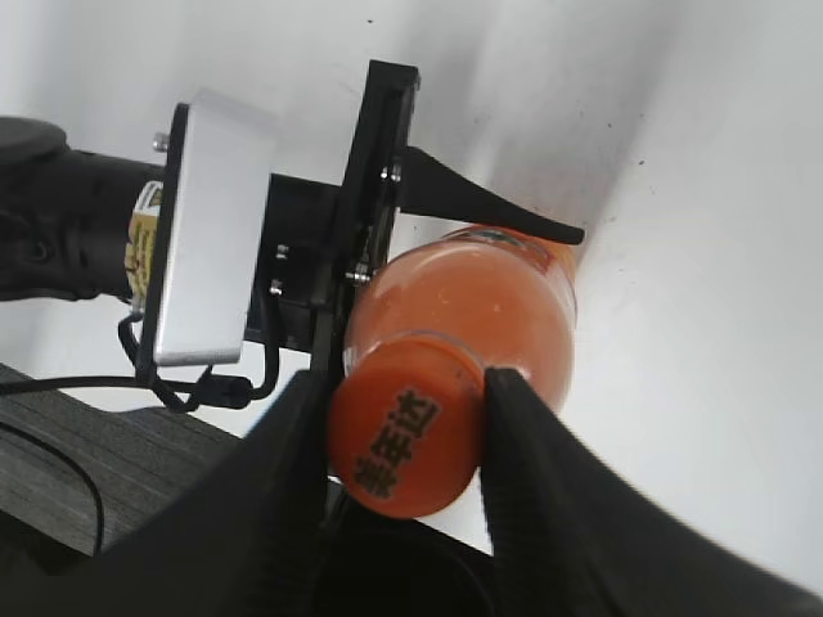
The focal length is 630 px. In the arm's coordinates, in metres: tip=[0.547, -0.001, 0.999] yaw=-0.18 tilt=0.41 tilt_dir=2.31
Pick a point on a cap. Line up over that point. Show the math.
Cap: at (405, 436)
Going straight down, the gripper lands at: (408, 417)
Error right in the image ≈ 0.004 m
Error up in the image ≈ 0.004 m
Image right, in the arm's axes = (cos(yaw), sin(yaw)) = (cos(-0.18), sin(-0.18)) = (0.984, -0.179)
Image up, in the arm's axes = (-sin(yaw), cos(yaw)) = (0.179, 0.984)
Move = error right * image right + error up * image up = 0.004 * (0.984, -0.179) + 0.004 * (0.179, 0.984) = (0.005, 0.003) m
Target = tip + move = (0.547, -0.001) + (0.005, 0.003) = (0.552, 0.002) m
Distance to move = sqrt(0.005^2 + 0.003^2) = 0.006 m
Lined up before moving (within 0.02 m)? 0.006 < 0.02, so yes
